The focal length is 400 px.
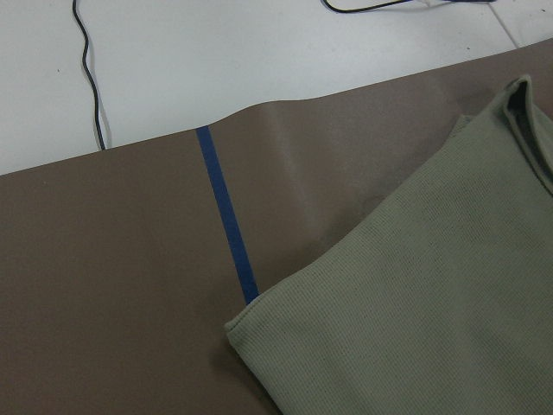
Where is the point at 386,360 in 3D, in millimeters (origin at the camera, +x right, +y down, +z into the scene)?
(70, 96, 258)

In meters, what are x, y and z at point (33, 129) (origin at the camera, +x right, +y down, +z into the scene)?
(-0.260, -0.086, 0.427)

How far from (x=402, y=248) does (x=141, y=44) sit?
387mm

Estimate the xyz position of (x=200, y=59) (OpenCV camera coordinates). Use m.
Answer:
(-0.090, -0.177, 0.473)

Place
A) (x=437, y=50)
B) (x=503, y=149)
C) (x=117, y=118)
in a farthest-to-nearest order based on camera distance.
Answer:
(x=437, y=50) > (x=117, y=118) > (x=503, y=149)

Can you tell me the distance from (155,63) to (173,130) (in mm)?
95

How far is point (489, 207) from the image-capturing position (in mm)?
304

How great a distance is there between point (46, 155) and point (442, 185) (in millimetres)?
384

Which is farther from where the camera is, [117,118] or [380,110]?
[117,118]

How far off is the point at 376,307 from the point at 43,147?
369mm

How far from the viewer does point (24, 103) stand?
1.439 feet

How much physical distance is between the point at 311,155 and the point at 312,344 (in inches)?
5.55

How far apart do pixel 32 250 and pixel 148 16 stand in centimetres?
34.2

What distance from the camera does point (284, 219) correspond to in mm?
294

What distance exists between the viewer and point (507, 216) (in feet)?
0.991

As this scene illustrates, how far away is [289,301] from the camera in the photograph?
0.855ft

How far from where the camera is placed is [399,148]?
0.320 m

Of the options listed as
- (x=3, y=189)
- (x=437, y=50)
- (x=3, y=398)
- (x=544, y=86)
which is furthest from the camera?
(x=437, y=50)

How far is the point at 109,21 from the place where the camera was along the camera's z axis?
0.489 metres

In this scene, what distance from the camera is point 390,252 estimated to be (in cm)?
28.4

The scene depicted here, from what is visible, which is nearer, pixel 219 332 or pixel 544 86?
pixel 219 332

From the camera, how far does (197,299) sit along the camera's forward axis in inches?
10.70
